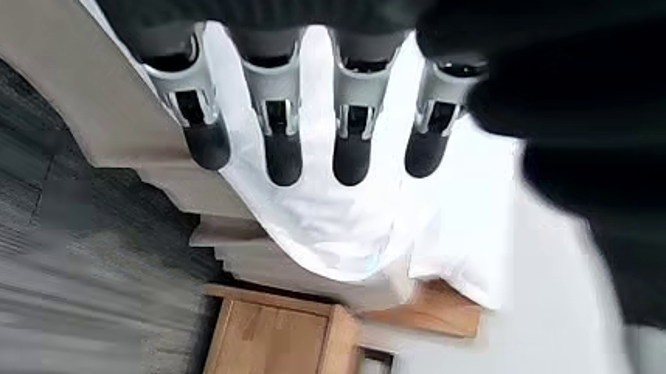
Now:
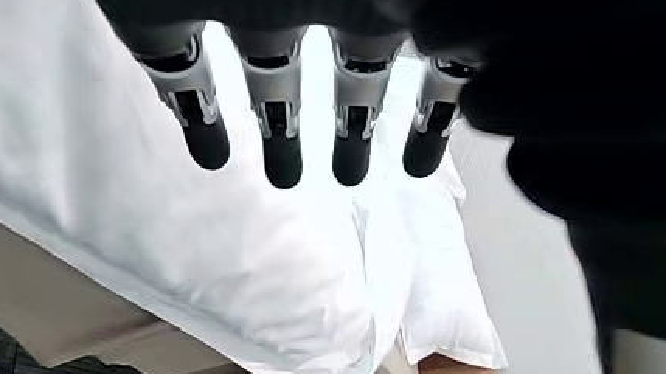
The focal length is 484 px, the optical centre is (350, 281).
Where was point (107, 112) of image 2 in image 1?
out of view
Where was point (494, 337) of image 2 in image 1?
[496, 280]
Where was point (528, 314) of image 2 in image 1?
[538, 268]
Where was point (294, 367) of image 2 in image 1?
[309, 242]
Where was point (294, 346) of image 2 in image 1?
[316, 224]
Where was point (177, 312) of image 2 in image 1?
hidden
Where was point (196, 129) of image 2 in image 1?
on the gripper
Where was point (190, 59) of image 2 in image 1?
on the gripper
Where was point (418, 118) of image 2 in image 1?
on the gripper
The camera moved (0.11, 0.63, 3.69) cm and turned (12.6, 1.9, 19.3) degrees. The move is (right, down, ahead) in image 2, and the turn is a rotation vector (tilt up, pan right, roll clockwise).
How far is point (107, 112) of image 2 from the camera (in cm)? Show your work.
Match in image 1: out of view, so can't triangulate
Depth ≈ 27.8 cm
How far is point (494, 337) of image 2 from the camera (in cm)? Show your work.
Match in image 1: (496, 280)
Lens distortion: small
Corrected for the turn = (496, 280) rotated by (-12.6, -1.9, -19.3) degrees = (490, 339)
Shift in x = 490 - 494 = -4 px, too small to triangulate
Depth ≈ 145.4 cm
